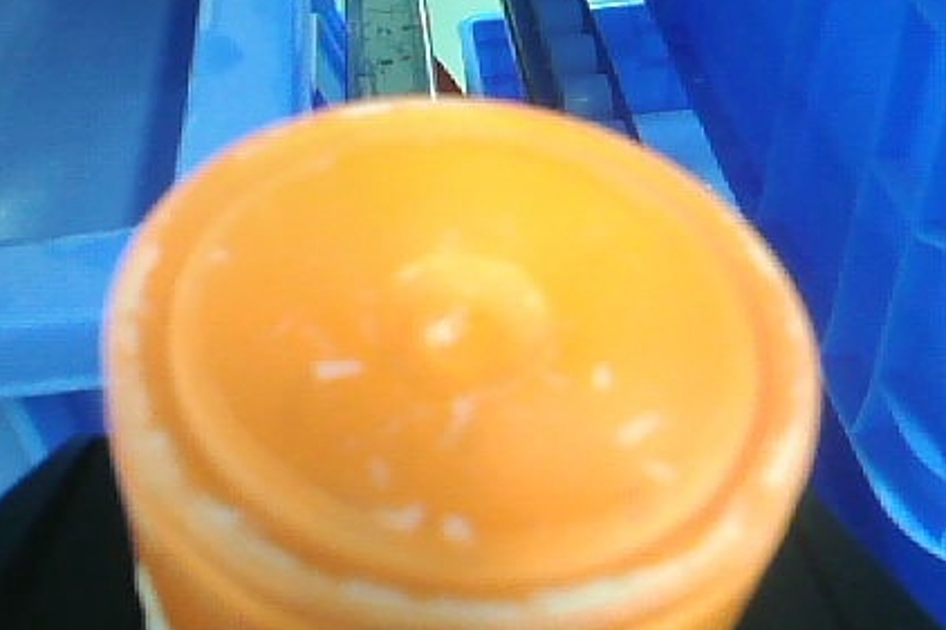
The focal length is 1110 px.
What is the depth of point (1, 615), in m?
0.077
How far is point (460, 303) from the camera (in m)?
0.077
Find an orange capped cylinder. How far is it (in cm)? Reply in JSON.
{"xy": [460, 371], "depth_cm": 7.4}
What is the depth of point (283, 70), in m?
0.178
